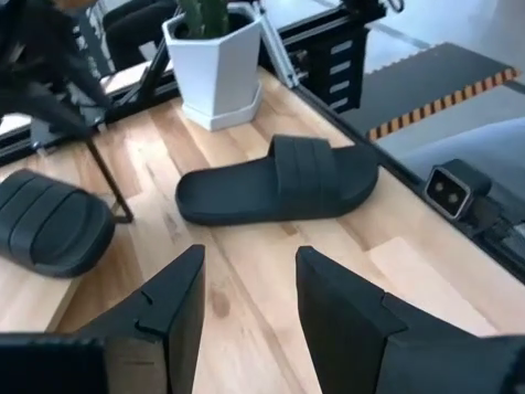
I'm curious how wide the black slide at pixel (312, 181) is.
3.9 inches.
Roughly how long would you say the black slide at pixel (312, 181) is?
9.4 inches.
